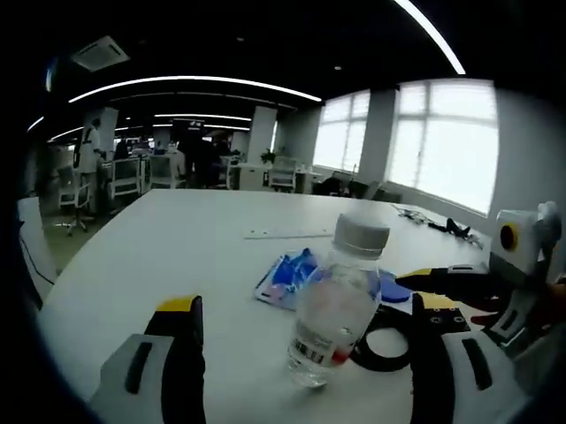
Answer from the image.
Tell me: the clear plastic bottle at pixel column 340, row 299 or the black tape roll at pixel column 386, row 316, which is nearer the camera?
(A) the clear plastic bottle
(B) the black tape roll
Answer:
A
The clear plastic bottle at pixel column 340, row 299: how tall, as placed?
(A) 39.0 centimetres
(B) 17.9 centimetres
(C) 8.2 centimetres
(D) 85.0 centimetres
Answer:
B
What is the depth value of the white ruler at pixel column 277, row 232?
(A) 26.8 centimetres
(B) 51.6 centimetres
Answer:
B
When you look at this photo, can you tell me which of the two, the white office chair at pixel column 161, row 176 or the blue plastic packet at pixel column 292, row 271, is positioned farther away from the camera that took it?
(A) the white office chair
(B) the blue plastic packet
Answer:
A
